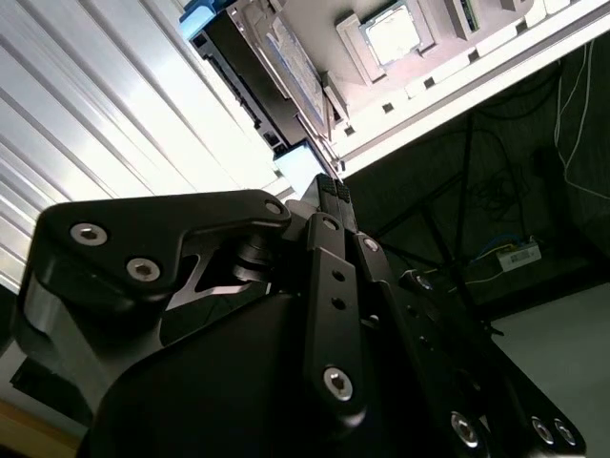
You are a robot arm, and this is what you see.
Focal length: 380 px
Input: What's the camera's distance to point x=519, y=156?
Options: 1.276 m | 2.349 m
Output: 1.276 m
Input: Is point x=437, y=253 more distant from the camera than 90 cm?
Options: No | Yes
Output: Yes
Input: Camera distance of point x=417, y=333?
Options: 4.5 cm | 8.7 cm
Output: 8.7 cm
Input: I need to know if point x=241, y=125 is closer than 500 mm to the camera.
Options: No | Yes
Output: Yes
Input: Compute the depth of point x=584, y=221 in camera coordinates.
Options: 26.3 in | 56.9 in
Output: 56.9 in
